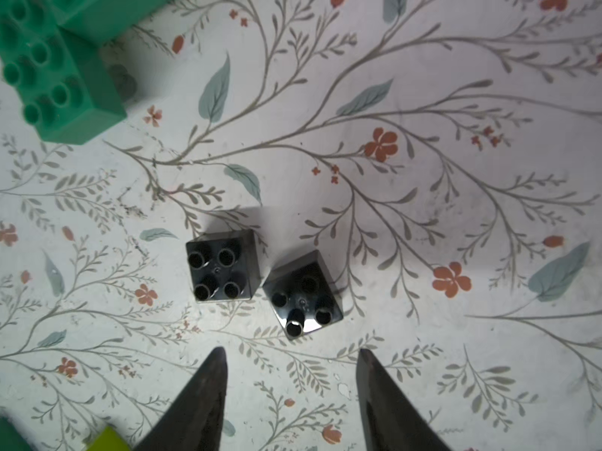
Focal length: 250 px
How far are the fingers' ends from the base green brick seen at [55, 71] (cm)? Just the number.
15.0
